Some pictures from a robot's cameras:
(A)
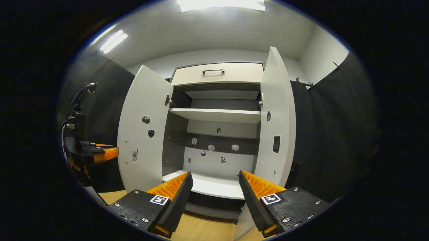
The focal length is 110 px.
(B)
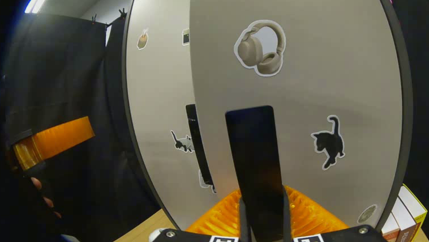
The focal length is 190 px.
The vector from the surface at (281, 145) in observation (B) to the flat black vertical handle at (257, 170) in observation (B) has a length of 0.032 m.
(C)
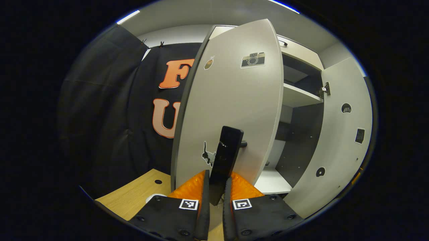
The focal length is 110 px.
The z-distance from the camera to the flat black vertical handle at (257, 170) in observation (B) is 0.119 m.
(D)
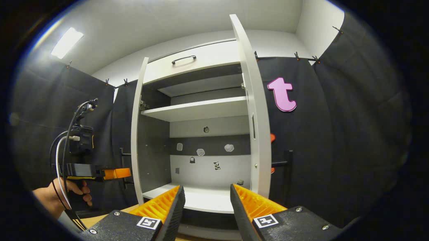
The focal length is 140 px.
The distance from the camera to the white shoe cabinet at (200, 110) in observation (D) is 0.543 m.
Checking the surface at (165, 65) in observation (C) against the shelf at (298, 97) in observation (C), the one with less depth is the shelf at (298, 97) in observation (C).
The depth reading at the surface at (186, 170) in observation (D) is 0.728 m.
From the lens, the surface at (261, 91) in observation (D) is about 0.153 m away.
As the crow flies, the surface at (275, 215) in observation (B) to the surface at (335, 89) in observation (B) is 0.125 m.
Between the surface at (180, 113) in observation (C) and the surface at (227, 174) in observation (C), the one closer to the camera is the surface at (227, 174) in observation (C).
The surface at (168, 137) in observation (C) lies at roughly 0.756 m from the camera.
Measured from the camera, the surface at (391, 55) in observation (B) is 0.092 m away.
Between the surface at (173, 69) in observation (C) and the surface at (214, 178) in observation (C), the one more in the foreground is the surface at (214, 178) in observation (C).
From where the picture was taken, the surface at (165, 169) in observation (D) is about 0.708 m away.
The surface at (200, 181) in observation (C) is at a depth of 0.103 m.
